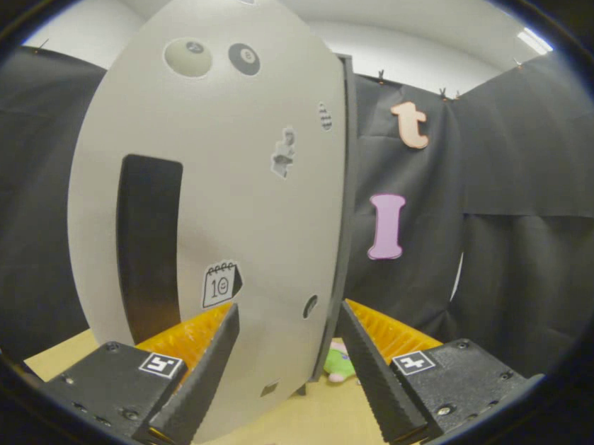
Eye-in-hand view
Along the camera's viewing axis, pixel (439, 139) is 94 cm out.
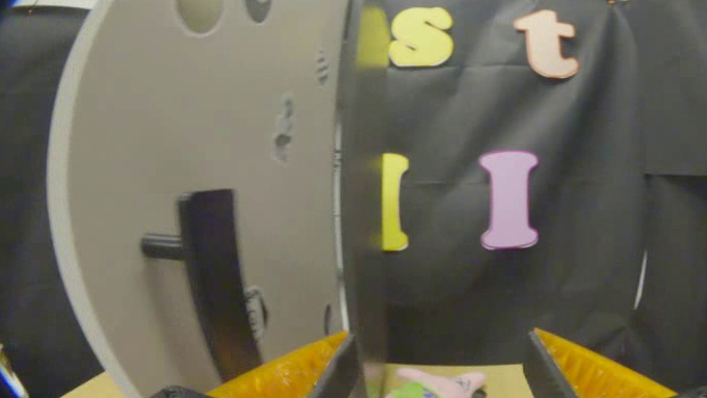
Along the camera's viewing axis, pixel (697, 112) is 50 cm out.
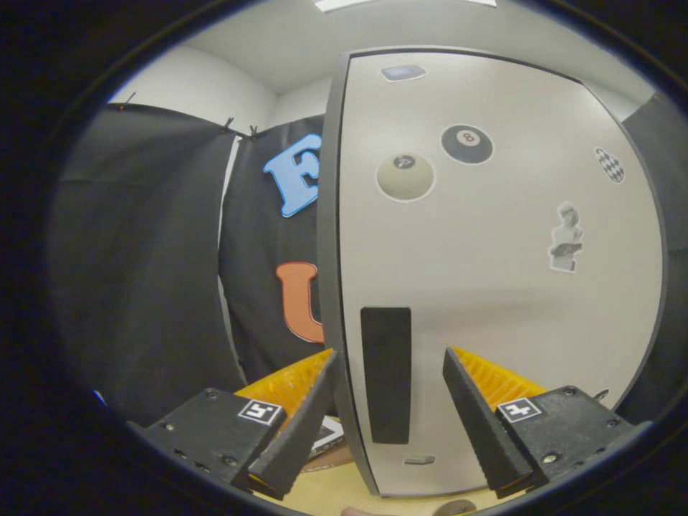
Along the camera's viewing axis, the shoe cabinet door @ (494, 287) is 15 cm out.
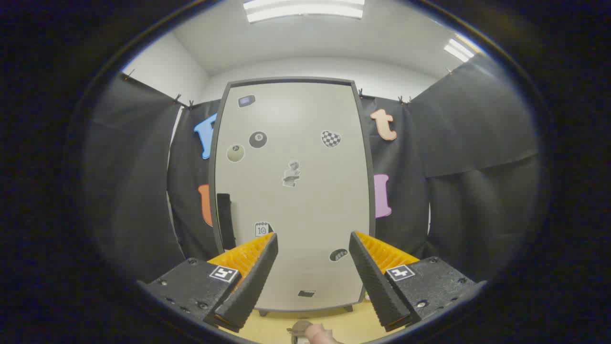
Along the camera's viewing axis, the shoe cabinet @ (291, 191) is 34 cm out.
